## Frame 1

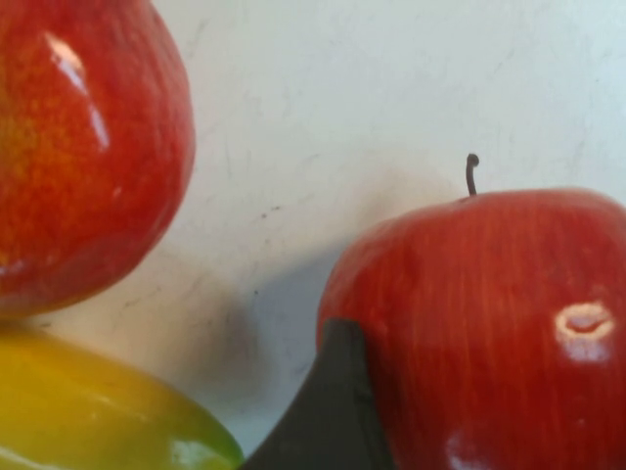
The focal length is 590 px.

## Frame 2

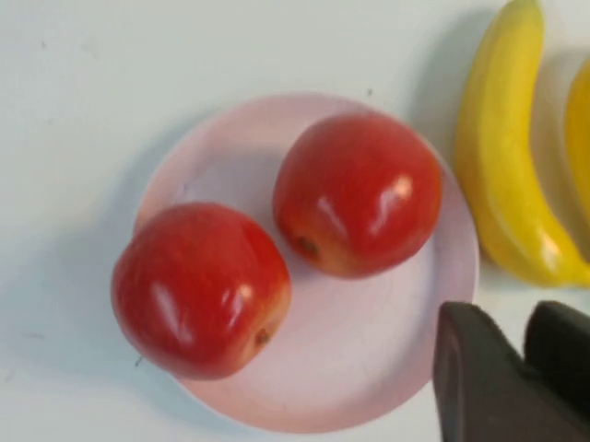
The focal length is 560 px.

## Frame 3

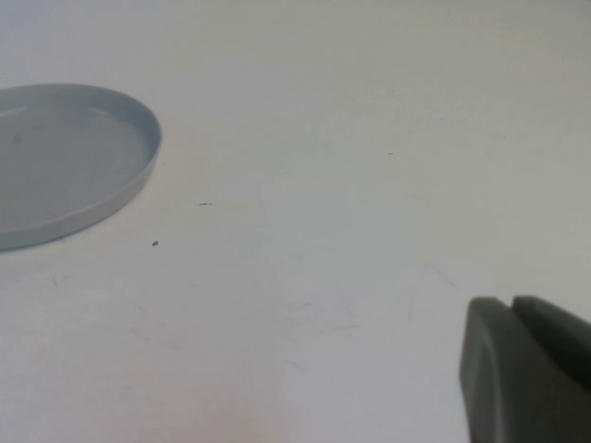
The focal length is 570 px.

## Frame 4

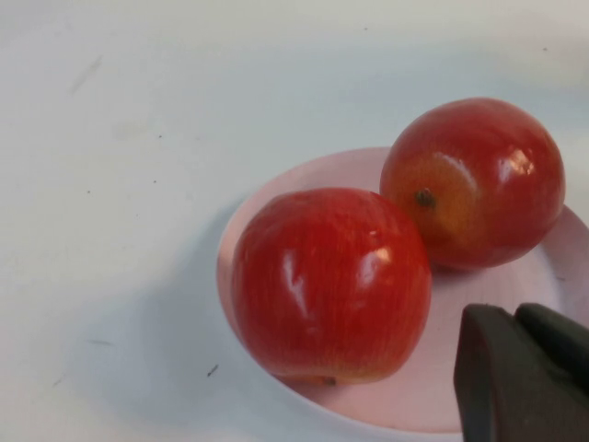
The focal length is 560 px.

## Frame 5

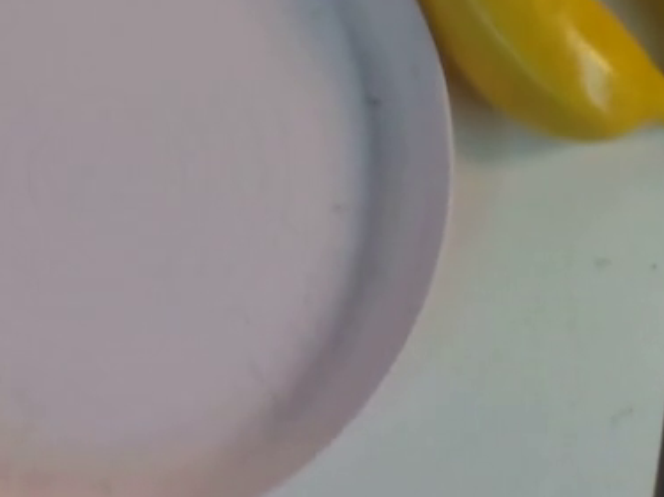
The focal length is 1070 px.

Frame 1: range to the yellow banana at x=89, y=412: 14.6 centimetres
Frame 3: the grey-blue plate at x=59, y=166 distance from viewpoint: 36.3 centimetres
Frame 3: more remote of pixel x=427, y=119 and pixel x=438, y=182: Pixel x=427, y=119
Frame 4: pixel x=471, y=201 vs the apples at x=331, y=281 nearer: The apples at x=331, y=281
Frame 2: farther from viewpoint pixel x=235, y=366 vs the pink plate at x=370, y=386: The pink plate at x=370, y=386
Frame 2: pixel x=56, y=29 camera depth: 35.1 centimetres
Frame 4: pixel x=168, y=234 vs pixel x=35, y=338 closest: Pixel x=35, y=338
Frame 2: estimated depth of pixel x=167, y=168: 31.3 centimetres
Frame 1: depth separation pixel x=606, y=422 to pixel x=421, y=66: 7.4 centimetres
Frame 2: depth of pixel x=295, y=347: 30.3 centimetres
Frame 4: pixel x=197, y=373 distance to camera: 25.0 centimetres
